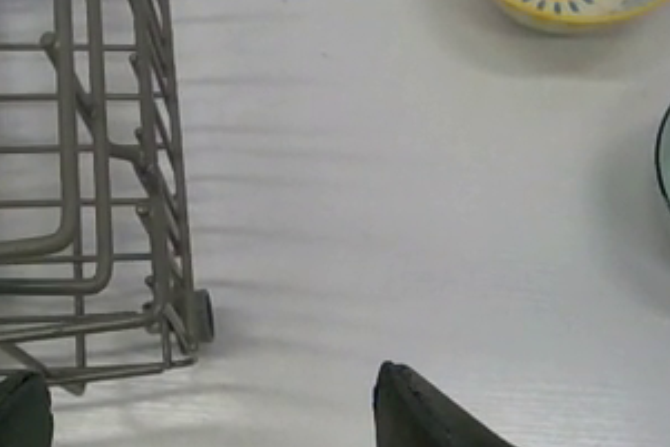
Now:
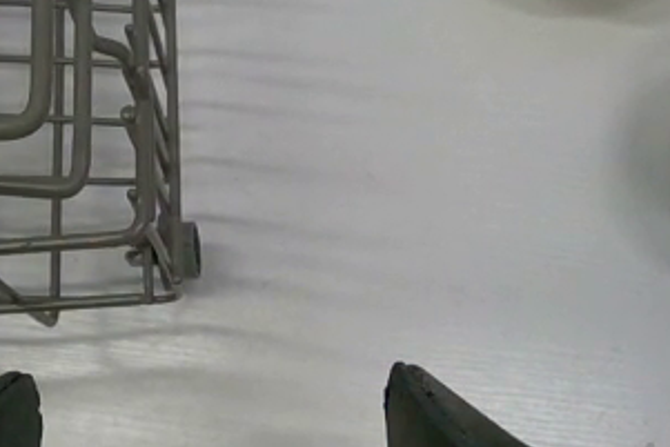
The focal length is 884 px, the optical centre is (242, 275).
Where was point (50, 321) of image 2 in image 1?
[77, 391]
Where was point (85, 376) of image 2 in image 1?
[112, 437]
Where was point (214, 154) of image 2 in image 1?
[221, 223]
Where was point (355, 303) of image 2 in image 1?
[359, 355]
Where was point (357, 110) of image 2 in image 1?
[350, 174]
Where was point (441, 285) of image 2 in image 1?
[439, 334]
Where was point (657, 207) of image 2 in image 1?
[636, 249]
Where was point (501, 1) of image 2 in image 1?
[478, 65]
